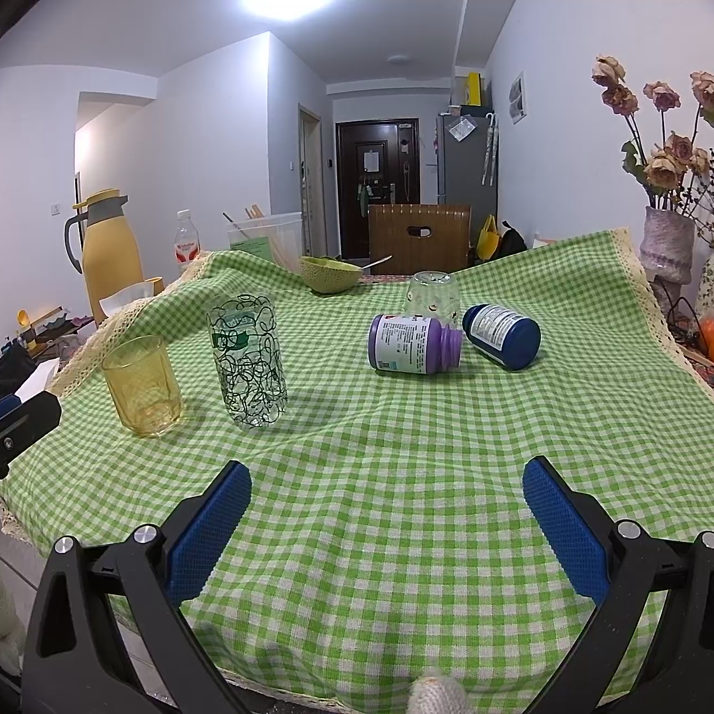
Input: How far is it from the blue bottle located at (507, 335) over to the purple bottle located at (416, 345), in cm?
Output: About 10.4cm.
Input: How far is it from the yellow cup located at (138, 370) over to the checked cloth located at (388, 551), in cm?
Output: About 26.4cm.
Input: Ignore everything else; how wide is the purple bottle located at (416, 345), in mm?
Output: About 60mm.
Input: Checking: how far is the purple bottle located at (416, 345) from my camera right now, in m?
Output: About 0.349m.
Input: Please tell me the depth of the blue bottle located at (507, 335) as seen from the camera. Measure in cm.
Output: About 35.8cm.
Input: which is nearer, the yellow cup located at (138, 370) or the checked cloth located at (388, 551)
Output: The checked cloth.
